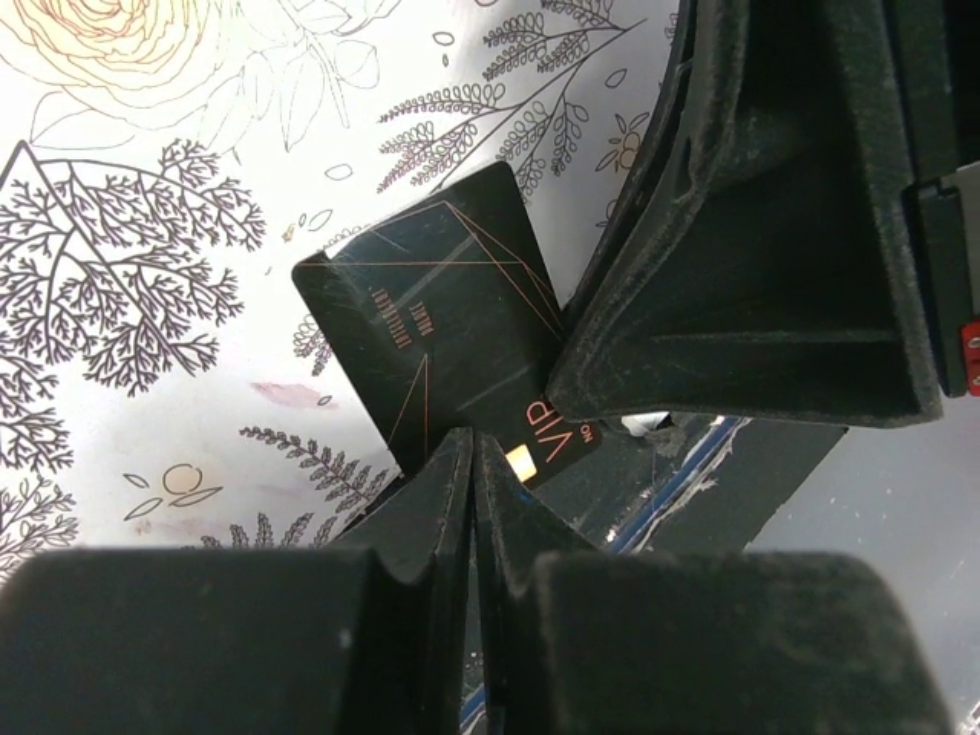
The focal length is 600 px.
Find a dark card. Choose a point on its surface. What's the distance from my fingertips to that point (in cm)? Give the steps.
Where the fingertips would meet: at (471, 445), depth ≈ 14.9 cm
Dark card: at (434, 310), depth ≈ 13.9 cm
Forward = object depth - fingertip depth = 13.9 - 14.9 = -1.0 cm
Right of the fingertips ≈ -0.8 cm
Down from the fingertips ≈ -3.3 cm
Straight-line distance = sqrt(forward^2 + right^2 + down^2) = sqrt((-1.0)^2 + (-0.8)^2 + (-3.3)^2) = 3.5 cm
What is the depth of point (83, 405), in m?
0.113
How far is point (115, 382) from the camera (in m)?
0.114
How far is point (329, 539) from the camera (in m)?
0.147
